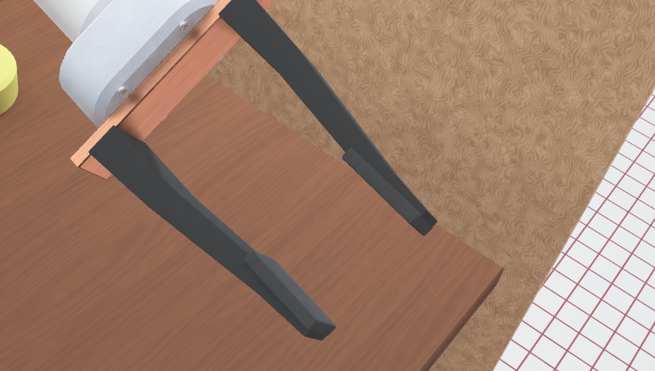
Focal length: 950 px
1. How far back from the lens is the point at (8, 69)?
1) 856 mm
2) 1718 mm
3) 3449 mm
1
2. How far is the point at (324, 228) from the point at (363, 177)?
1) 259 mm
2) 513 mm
2
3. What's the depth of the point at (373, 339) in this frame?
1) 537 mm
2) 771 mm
2
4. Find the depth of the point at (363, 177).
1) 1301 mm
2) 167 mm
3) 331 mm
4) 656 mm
3
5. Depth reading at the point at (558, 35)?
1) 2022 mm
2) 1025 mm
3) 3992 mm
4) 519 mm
2
